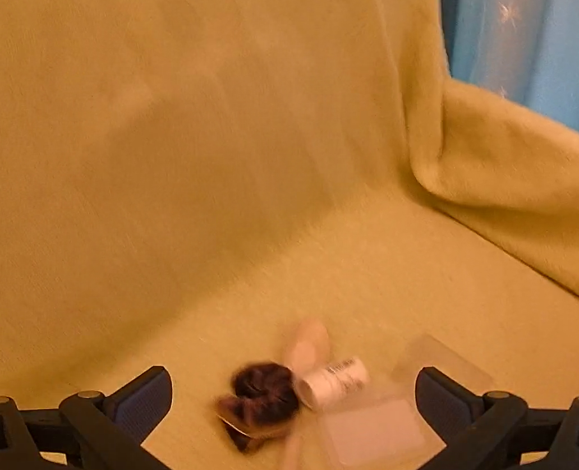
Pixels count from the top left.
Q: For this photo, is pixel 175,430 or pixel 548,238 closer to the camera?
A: pixel 175,430
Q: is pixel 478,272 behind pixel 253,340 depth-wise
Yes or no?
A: yes
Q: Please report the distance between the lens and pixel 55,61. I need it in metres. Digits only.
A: 0.177
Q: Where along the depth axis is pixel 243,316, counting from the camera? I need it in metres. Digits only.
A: 0.353
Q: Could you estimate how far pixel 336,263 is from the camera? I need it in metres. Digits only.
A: 0.419
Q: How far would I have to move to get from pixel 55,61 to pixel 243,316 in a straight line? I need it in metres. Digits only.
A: 0.251
